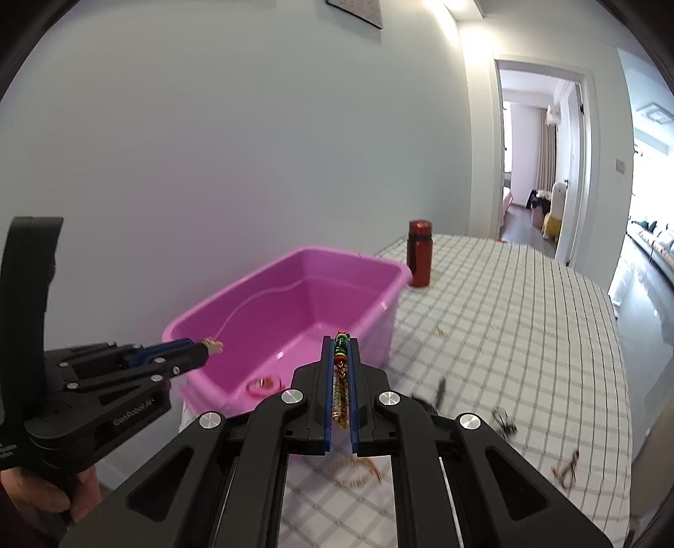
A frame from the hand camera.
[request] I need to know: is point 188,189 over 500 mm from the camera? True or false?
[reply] False
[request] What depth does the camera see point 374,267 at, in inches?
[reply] It's 18.3 in away.
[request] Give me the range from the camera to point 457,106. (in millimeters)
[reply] It's 1245 mm away.
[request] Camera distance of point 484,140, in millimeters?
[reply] Roughly 1567 mm from the viewpoint.
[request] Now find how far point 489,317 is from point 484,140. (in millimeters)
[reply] It's about 1772 mm.
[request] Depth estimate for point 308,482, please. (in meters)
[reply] Its depth is about 0.291 m.
